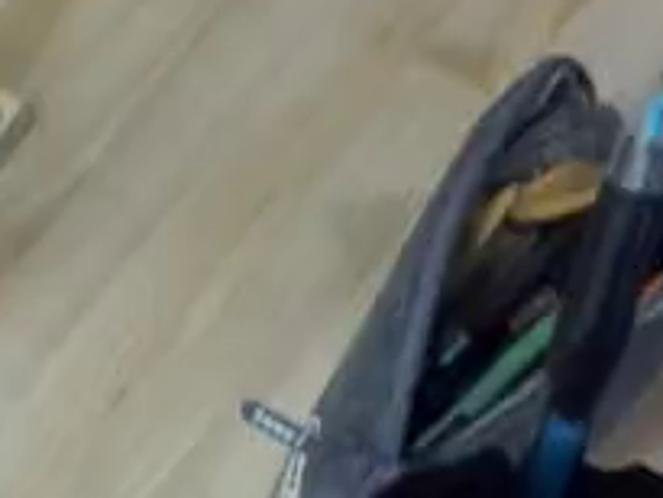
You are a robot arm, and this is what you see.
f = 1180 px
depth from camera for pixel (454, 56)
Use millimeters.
536 millimeters from the camera.
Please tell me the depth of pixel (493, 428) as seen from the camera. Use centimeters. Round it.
The depth is 41 centimeters.
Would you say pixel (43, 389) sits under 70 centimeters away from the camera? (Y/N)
Y.
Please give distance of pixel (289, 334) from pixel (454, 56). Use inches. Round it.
6 inches or so.
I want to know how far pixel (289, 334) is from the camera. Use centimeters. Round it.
51 centimeters or so.
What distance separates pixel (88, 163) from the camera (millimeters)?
Its depth is about 545 millimeters.
